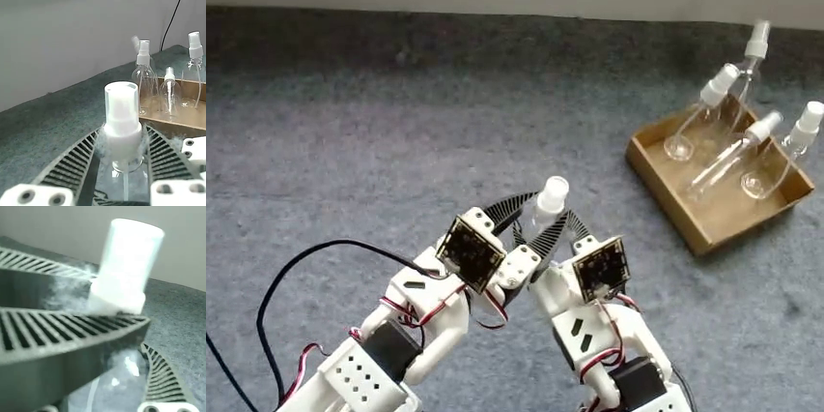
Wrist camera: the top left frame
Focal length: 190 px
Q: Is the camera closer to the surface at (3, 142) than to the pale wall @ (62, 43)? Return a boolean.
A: true
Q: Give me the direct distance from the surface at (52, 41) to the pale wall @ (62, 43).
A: 25 mm
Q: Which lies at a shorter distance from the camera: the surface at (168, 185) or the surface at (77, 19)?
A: the surface at (168, 185)
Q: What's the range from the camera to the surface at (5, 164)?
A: 344 mm
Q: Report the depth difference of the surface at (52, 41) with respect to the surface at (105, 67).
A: -119 mm
